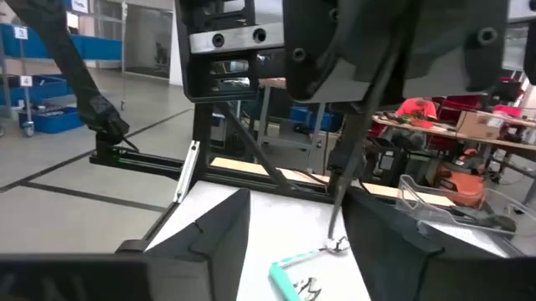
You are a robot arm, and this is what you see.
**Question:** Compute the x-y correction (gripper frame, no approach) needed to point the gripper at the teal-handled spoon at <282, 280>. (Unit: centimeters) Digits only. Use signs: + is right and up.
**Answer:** (0.9, -25.7)

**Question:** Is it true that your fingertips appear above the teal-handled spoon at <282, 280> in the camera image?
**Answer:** yes

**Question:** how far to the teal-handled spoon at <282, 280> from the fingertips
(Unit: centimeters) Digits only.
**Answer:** 32.9

